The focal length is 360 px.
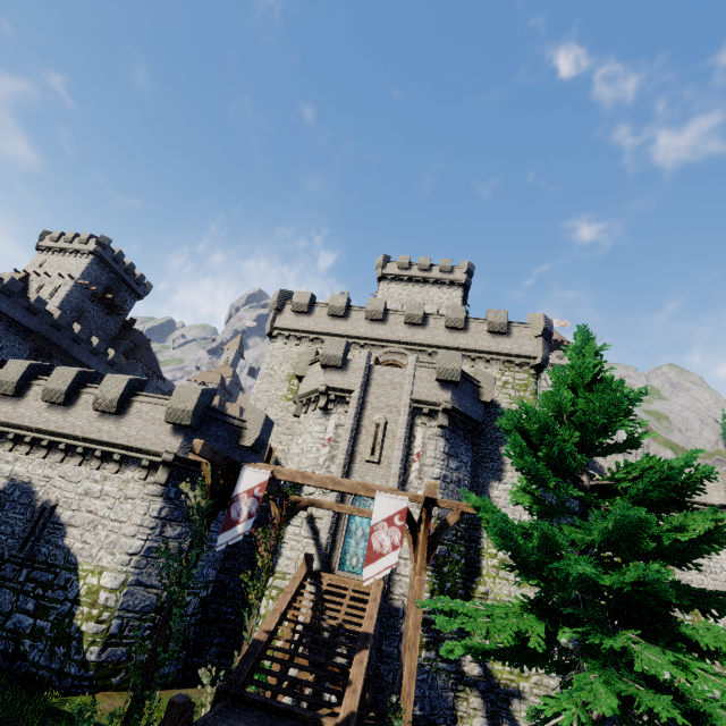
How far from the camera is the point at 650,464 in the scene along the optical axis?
710cm

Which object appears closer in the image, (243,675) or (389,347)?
(243,675)

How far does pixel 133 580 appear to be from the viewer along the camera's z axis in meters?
14.6

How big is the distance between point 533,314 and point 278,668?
991 inches

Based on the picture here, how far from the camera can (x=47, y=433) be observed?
17.4 metres

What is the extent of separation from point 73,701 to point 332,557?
1008cm

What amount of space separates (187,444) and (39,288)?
50.6 meters

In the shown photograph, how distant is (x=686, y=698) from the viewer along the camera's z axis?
4391mm

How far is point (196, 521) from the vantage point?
960 centimetres

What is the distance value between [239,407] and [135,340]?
2161 cm

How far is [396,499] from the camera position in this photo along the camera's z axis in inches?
359

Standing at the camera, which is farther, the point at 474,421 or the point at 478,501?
the point at 474,421

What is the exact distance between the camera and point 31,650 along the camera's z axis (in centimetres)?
1351

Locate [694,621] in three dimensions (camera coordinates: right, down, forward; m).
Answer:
(22.01, 17.12, 24.08)

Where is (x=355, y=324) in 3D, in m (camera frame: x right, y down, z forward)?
(-0.56, -2.91, 27.81)

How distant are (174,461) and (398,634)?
12.5m

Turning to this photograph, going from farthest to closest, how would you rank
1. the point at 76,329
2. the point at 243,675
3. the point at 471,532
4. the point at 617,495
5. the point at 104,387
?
the point at 76,329 → the point at 471,532 → the point at 104,387 → the point at 243,675 → the point at 617,495

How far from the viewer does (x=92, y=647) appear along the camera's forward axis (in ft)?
44.2

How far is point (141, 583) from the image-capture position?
14734 mm

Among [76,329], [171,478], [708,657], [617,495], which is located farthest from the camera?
[76,329]

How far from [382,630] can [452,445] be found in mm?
9338

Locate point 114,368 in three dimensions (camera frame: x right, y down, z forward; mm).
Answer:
(-34511, 708, 50312)

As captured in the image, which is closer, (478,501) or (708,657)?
(708,657)
